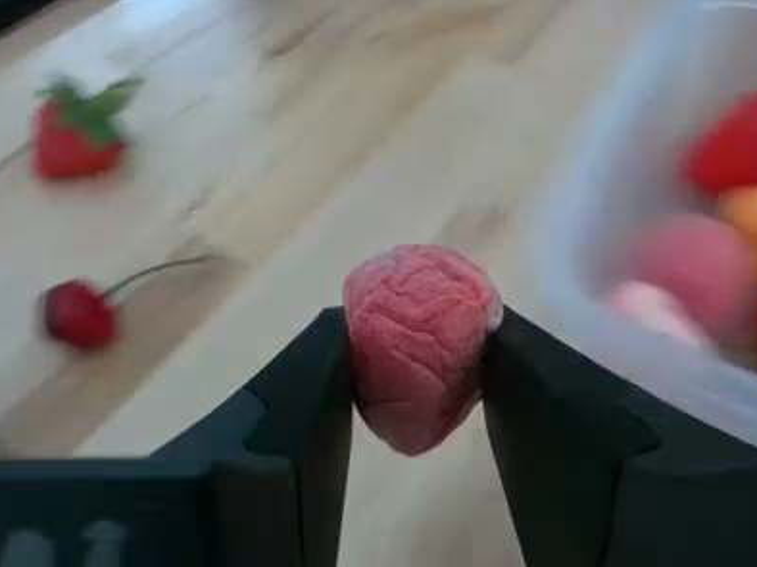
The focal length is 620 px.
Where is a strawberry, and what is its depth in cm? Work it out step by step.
Location: (77, 141)
Edges: (87, 97), (87, 175)
Size in pixels = 175 - 97 = 78 px
Actual size: about 3.0 cm
Distance = focal length * actual size / size in pixels = 620 * 3.0 / 78 = 23.8 cm
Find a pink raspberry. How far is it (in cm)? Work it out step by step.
Location: (419, 296)
Edges: (415, 246), (441, 441)
Size in pixels = sqrt((441 - 415)^2 + (441 - 246)^2) = 197 px
Actual size: about 3.0 cm
Distance = focal length * actual size / size in pixels = 620 * 3.0 / 197 = 9.4 cm
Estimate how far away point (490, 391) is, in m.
0.10
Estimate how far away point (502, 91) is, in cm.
26.8
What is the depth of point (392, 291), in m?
0.09
